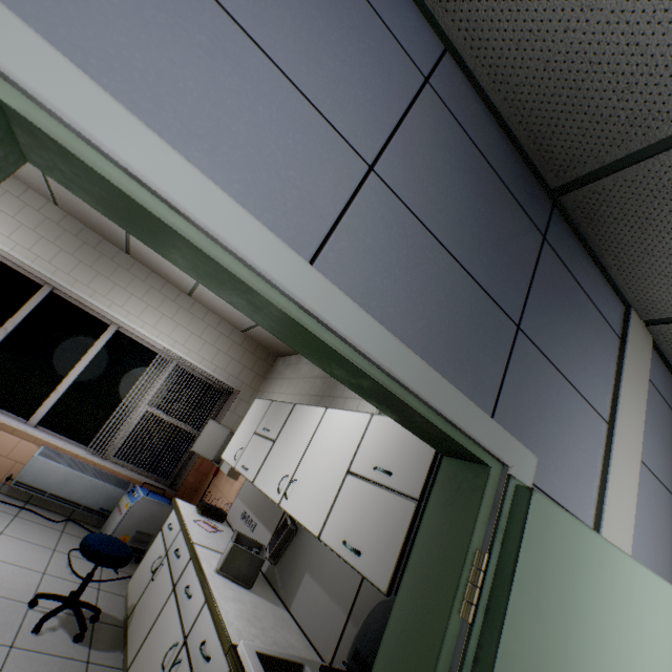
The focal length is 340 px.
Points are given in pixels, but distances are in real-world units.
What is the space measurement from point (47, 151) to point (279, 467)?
2.52m

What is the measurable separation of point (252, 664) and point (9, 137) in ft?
6.70

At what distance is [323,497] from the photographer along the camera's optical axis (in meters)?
2.09

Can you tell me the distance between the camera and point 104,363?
4863 millimetres

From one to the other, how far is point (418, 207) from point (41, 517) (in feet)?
17.7

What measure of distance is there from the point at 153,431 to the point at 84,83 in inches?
210

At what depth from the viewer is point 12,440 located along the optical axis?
13.6 ft

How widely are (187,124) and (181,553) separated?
10.6 feet

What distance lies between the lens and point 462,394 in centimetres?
104

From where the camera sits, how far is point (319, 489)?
85.0 inches

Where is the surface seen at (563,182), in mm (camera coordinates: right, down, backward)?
(980, -663, -1448)

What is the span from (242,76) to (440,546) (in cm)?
144

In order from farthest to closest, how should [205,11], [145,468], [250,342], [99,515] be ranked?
[250,342]
[145,468]
[99,515]
[205,11]

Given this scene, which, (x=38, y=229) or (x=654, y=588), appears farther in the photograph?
(x=38, y=229)

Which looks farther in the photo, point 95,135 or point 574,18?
point 574,18

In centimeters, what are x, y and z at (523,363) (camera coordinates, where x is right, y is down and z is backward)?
(72, 11, -129)

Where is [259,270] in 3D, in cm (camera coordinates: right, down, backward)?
(-17, -15, -74)

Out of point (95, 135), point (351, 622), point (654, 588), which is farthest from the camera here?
point (351, 622)

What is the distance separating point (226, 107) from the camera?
30.6 inches

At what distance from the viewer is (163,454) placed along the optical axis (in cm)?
507

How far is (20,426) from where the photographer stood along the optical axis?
13.5 ft

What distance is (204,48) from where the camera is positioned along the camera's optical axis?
0.77m

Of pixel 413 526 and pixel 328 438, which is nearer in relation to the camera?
pixel 413 526
